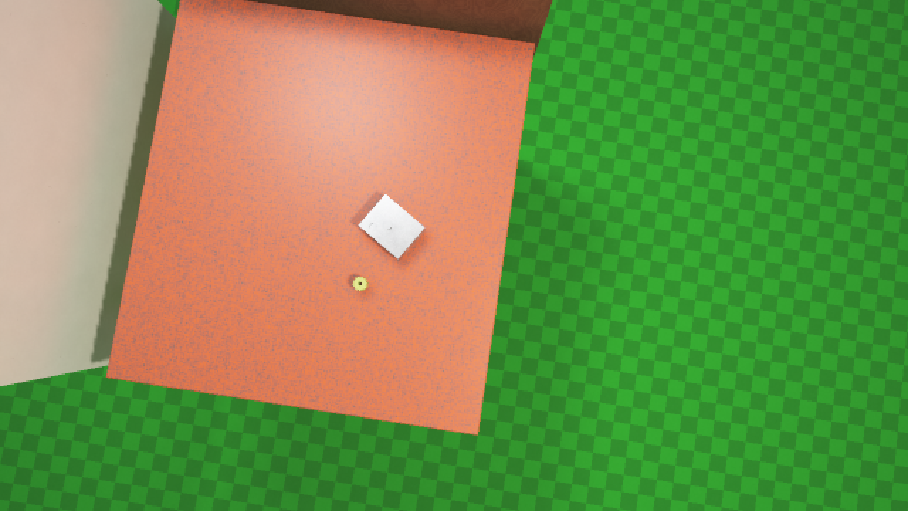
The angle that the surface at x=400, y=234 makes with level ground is 0°.
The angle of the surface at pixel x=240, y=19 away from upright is 90°.
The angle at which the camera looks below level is 86°.
